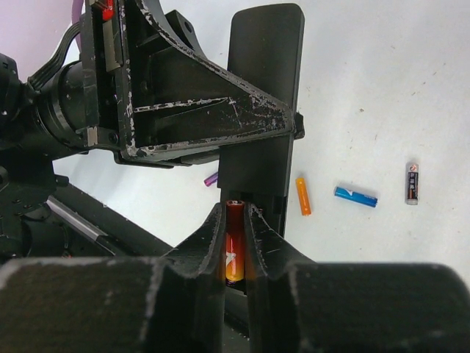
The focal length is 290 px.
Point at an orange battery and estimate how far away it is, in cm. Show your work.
Position in the image: (302, 193)
Edges: (300, 178), (306, 214)
Span in the image = √((306 - 300)² + (214 - 178)²) = 36 px
True span ≈ 4.2 cm
Depth = focal length · true span / span in the image = 290 · 4.2 / 36 = 33.8 cm
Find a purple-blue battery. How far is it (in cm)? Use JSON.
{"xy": [363, 198], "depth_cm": 30.1}
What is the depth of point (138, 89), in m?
0.15
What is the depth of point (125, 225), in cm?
41.1
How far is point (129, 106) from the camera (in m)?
0.14
